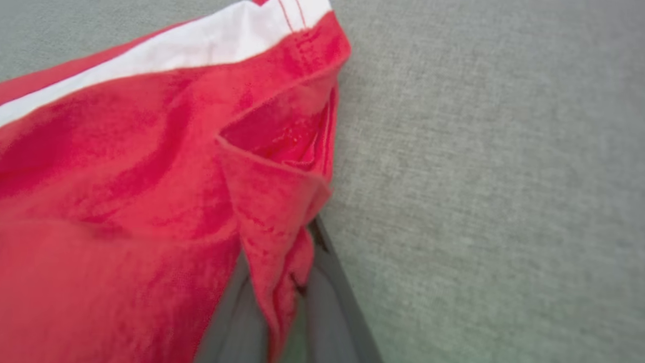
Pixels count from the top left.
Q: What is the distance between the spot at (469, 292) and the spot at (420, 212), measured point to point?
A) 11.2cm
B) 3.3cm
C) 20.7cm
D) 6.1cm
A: B)
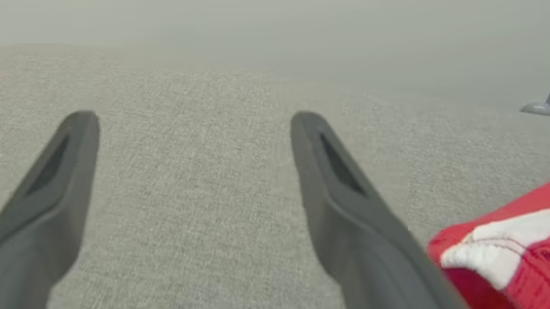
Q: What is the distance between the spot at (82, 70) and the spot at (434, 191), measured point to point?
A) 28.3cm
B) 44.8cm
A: A)
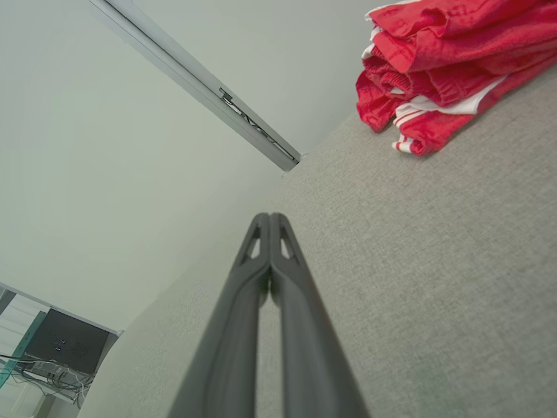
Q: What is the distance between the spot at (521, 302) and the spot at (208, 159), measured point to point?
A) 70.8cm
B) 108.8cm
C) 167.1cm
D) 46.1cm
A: A)
